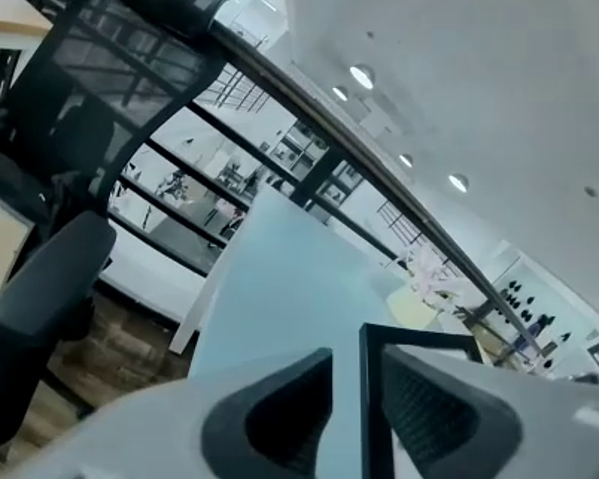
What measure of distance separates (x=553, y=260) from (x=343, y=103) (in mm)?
6050

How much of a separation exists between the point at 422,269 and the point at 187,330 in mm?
758

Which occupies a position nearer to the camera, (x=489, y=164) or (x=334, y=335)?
(x=334, y=335)

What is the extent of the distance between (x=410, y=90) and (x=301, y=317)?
4.781m

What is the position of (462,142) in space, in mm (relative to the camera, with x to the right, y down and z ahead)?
(2991, -1898, 3291)

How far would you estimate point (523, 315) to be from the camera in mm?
3177

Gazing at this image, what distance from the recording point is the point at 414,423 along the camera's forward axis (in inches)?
2.47

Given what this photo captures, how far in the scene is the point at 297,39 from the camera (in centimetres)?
372.2

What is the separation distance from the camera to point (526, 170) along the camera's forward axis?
88.33 inches

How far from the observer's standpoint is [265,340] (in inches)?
9.07

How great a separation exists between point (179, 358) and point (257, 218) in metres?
0.728

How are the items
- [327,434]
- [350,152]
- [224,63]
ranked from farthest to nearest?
1. [350,152]
2. [224,63]
3. [327,434]

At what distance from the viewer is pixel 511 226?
3.103 metres

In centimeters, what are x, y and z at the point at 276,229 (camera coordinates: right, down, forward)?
(-4.5, -2.0, 44.3)

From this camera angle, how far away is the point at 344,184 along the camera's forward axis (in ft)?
22.291

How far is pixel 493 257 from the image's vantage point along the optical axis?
3575mm

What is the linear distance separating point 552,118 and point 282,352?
349.1 centimetres

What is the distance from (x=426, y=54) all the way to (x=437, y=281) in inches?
152.22

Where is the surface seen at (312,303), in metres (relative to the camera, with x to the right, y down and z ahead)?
(0.017, 0.096, 0.332)

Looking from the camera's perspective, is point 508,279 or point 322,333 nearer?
point 322,333

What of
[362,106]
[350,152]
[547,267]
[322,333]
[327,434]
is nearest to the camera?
[327,434]

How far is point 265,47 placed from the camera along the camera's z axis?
11.190 ft
